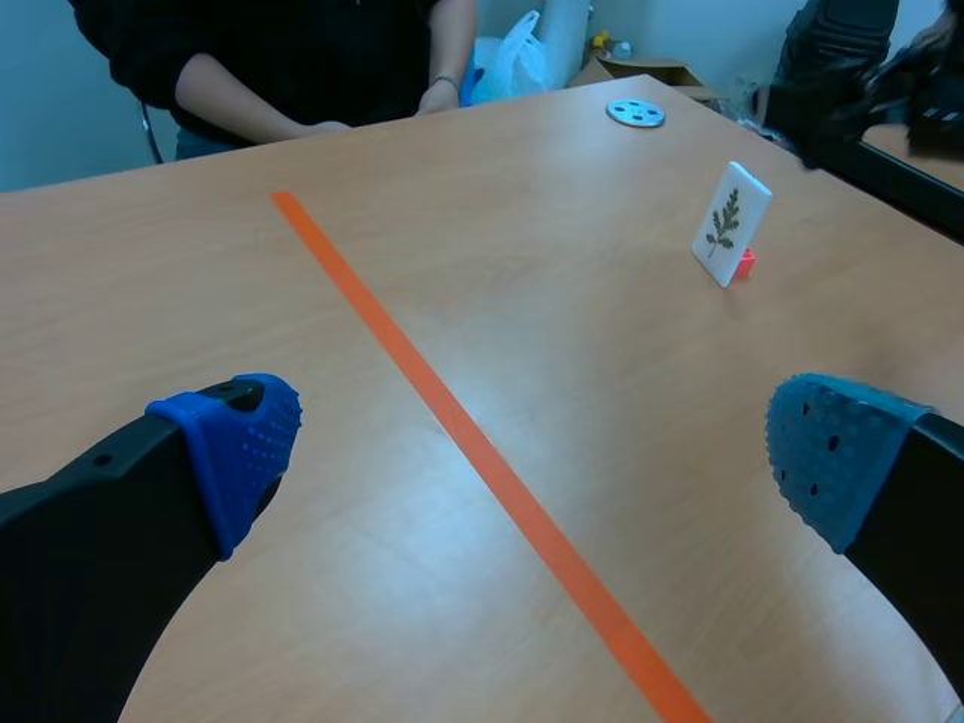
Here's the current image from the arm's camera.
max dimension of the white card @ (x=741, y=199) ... 9.0 centimeters
